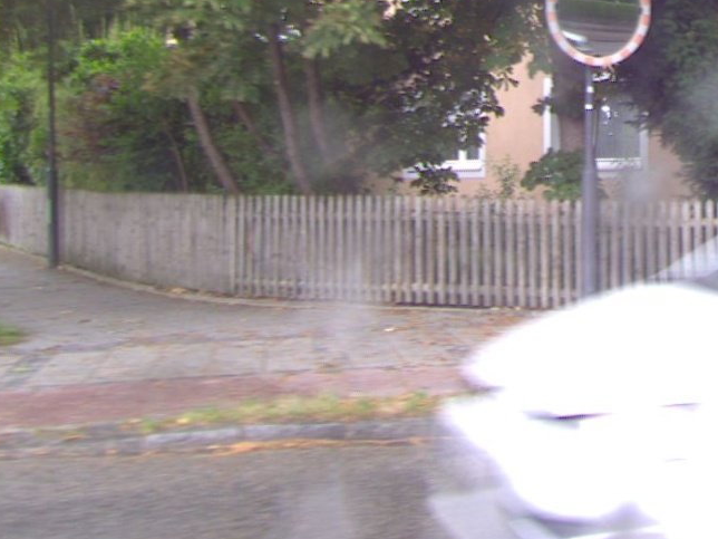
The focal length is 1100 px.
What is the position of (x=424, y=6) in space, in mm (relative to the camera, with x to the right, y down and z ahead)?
(700, -2791, 12179)

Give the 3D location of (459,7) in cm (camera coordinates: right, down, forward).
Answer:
(104, -265, 1153)

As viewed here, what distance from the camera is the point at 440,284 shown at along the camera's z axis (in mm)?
10408

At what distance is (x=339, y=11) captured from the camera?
28.4 ft

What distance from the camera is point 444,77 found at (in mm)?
11473

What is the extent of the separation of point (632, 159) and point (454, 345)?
930 cm

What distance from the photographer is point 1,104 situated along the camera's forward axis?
20.7 meters

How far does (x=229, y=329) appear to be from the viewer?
30.0 feet

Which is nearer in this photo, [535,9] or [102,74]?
[535,9]

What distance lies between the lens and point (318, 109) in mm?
13287

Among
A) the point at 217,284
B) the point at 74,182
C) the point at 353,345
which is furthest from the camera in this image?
the point at 74,182

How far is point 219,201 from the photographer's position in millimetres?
11689

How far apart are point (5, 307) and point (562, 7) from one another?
5.82 metres

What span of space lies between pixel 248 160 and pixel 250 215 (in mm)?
2109

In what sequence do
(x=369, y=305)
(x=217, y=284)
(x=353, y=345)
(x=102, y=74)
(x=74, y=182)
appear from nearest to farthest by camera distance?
(x=353, y=345) < (x=369, y=305) < (x=217, y=284) < (x=74, y=182) < (x=102, y=74)

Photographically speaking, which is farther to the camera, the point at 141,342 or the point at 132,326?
the point at 132,326

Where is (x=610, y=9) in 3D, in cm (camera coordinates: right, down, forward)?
(216, -219, 936)

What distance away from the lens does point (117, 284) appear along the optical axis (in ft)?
42.5

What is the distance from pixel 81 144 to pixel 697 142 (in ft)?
33.3

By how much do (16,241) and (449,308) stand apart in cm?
1107

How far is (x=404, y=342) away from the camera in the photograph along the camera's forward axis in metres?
8.25

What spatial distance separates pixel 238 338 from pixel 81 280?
16.4 feet
